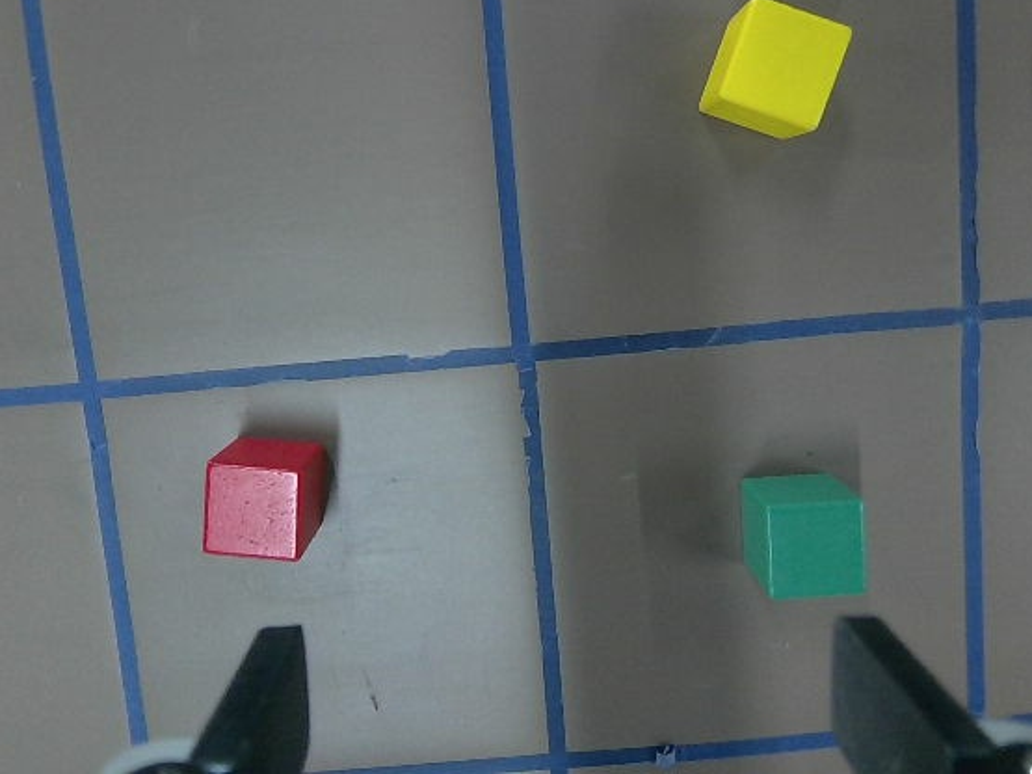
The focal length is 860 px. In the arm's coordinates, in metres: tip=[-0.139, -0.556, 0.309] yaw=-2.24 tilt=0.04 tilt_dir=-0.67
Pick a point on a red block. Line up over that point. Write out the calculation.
Red block: pixel (264, 484)
Where the gripper would land: (523, 396)
Error right in the image ≈ -0.130 m
Error up in the image ≈ -0.034 m
Image right, in the arm's axes = (cos(yaw), sin(yaw)) = (cos(-2.24), sin(-2.24)) = (-0.620, -0.784)
Image up, in the arm's axes = (-sin(yaw), cos(yaw)) = (0.784, -0.620)
Move = error right × image right + error up × image up = -0.130 × (-0.620, -0.784) + (-0.034) × (0.784, -0.620) = (0.054, 0.123) m
Target = tip + move = (-0.139, -0.556) + (0.054, 0.123) = (-0.085, -0.433) m
Length of the move = √(0.054² + 0.123²) = 0.134 m
Lined up before the move (within 0.02 m)? 0.134 ≥ 0.02, so no
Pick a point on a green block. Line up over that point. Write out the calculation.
Green block: pixel (802, 521)
Where the gripper would land: (523, 396)
Error right in the image ≈ 0.136 m
Error up in the image ≈ -0.059 m
Image right, in the arm's axes = (cos(yaw), sin(yaw)) = (cos(-2.24), sin(-2.24)) = (-0.620, -0.784)
Image up, in the arm's axes = (-sin(yaw), cos(yaw)) = (0.784, -0.620)
Move = error right × image right + error up × image up = 0.136 × (-0.620, -0.784) + (-0.059) × (0.784, -0.620) = (-0.131, -0.070) m
Target = tip + move = (-0.139, -0.556) + (-0.131, -0.070) = (-0.270, -0.626) m
Length of the move = √((-0.131)² + (-0.070)²) = 0.149 m
Lined up before the move (within 0.02 m)? 0.149 ≥ 0.02, so no
